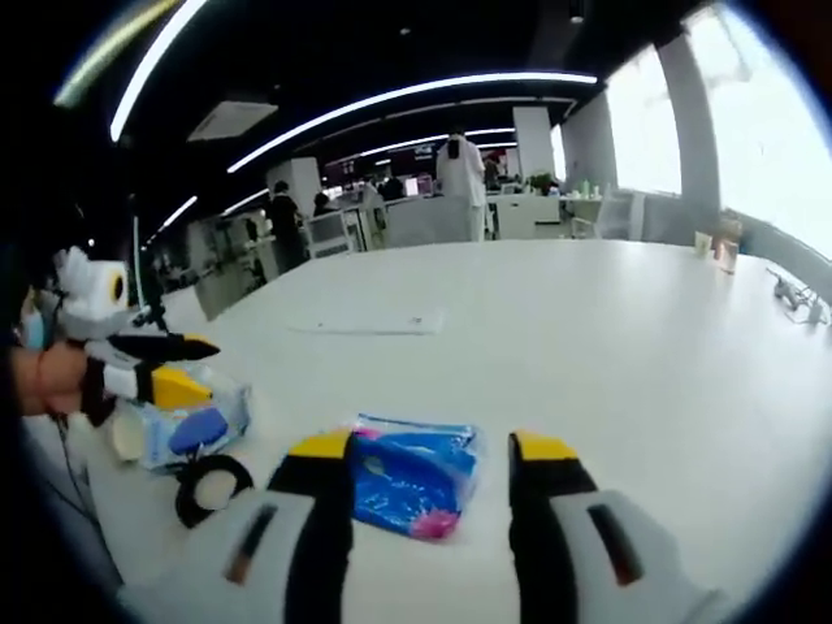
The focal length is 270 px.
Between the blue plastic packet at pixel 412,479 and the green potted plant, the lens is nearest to the blue plastic packet.
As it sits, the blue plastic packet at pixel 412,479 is 0.035 m tall.
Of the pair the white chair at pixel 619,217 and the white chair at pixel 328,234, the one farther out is the white chair at pixel 328,234.
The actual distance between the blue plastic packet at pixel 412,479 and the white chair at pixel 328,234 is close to 2.924 m.
